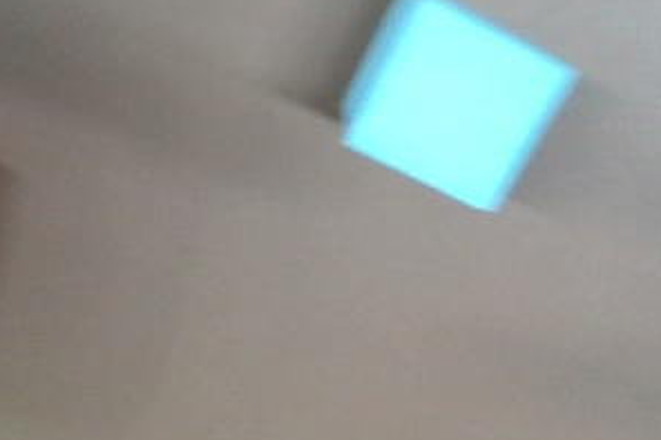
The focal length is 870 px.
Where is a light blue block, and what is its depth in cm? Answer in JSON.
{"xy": [452, 99], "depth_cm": 30.1}
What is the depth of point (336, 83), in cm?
36.1
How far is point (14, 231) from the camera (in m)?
0.383
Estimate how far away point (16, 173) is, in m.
0.374
